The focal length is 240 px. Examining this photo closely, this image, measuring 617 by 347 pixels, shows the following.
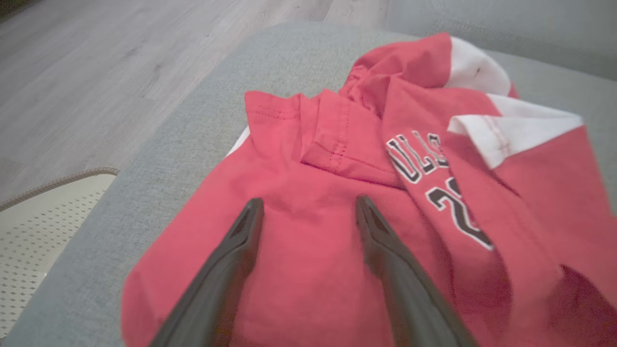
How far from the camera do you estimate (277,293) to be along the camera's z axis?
8.2 cm

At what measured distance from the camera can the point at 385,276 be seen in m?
0.075

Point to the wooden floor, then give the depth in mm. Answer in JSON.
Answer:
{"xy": [96, 72], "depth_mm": 802}

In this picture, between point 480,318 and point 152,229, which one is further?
point 152,229

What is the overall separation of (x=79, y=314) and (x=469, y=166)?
0.722 feet

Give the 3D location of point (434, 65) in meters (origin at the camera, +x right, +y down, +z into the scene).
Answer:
(0.076, -0.073, 0.142)

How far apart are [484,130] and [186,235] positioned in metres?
0.148

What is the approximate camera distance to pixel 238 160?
0.131m

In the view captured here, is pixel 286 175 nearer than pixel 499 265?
No

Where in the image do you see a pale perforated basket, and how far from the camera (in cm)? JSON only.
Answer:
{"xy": [48, 217], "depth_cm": 42.7}

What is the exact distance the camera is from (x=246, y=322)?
0.079 metres

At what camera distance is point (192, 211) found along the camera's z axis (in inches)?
4.20

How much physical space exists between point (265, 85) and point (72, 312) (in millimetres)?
203

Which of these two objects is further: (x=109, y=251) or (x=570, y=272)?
(x=109, y=251)

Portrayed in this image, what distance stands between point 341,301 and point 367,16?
4.110ft

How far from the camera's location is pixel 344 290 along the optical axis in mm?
83

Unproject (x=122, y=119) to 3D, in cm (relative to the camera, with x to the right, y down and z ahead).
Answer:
(-55.7, -19.2, 68.5)

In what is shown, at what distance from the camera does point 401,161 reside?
106 millimetres

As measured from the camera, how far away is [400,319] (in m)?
0.064
